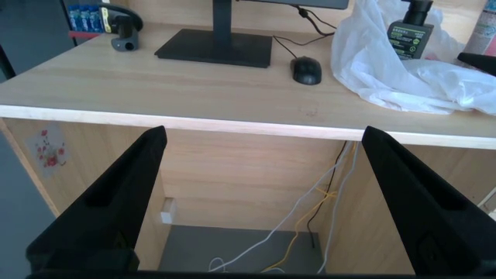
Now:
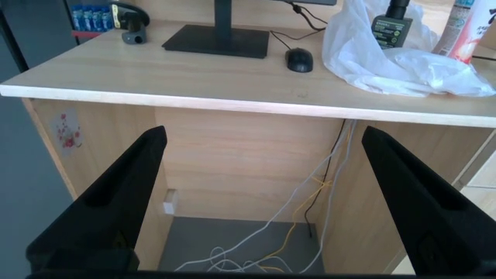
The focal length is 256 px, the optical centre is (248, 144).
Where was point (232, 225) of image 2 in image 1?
[232, 235]
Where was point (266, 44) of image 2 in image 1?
[269, 52]
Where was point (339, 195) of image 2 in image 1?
[344, 206]
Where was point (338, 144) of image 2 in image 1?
[343, 153]
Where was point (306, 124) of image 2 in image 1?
hidden
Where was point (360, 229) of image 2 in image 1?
[368, 244]
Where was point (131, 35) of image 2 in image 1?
[121, 41]
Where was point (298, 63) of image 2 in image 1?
[305, 74]
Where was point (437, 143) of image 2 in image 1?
[457, 161]
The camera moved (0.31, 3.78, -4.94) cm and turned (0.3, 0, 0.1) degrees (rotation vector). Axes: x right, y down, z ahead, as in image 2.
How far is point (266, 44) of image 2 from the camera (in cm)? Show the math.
In image 1: (269, 52)
Lens distortion: small
Without the rotation = (269, 52) rotated by (-0.3, 0, -0.1) degrees = (269, 53)
Parallax in y = 53 - 44 = 9 px, too small to triangulate
Depth ≈ 59.6 cm
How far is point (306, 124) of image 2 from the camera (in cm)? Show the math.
In image 1: hidden, so can't triangulate
Depth ≈ 95.6 cm
